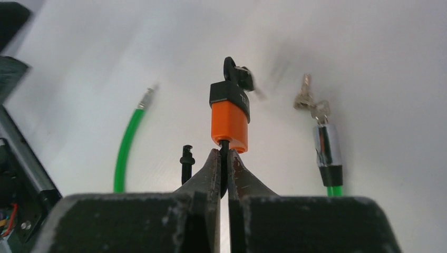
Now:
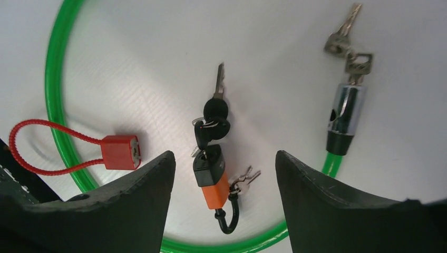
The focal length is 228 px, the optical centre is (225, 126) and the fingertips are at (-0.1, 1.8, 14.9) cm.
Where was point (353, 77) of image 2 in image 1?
[320, 118]
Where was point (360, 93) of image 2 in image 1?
[329, 129]
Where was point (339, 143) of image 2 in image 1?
[330, 175]
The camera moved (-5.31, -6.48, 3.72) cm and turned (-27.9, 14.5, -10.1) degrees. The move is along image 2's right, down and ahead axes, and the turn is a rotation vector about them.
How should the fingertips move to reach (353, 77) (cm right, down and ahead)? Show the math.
Same point in image 1: (320, 118)
Lens distortion: small
Without the rotation = (320, 118) rotated by (27.9, -14.5, 10.1) degrees = (275, 14)
Disparity in x = 275 - 353 = -78 px
Pixels from centre = 275 - 225 = 50 px
Depth = (focal length * move right - pixels from centre * move ahead) / disparity = (228 * (-5.31) - 50 * 3.72) / (-78) = (-1210.68 - 186) / (-78) = -1396.68 / (-78) = 17.9 cm
Right of the camera ≈ 10.2 cm
Down from the camera ≈ -3.9 cm
From the fingertips = (right, down, depth) - fingertips = (10.2, -3.9, 17.9) - (-0.1, 1.8, 14.9) = (10.3, -5.7, 3.0) cm
Would closing now pinch that exact spot? no
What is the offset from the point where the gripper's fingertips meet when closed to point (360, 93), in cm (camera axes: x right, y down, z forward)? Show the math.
Same point in image 1: (329, 129)
Lens distortion: small
Without the rotation = (329, 129) rotated by (27.9, -14.5, 10.1) degrees = (279, 29)
Disparity in x = 279 - 360 = -81 px
Pixels from centre = 279 - 225 = 54 px
Depth = (focal length * move right - pixels from centre * move ahead) / disparity = (228 * (-5.31) - 54 * 3.72) / (-81) = (-1210.68 - 200.88) / (-81) = -1411.56 / (-81) = 17.4 cm
Right of the camera ≈ 10.5 cm
Down from the camera ≈ -2.6 cm
From the fingertips = (right, down, depth) - fingertips = (10.5, -2.6, 17.4) - (-0.1, 1.8, 14.9) = (10.6, -4.4, 2.5) cm
Would closing now pinch that exact spot? no
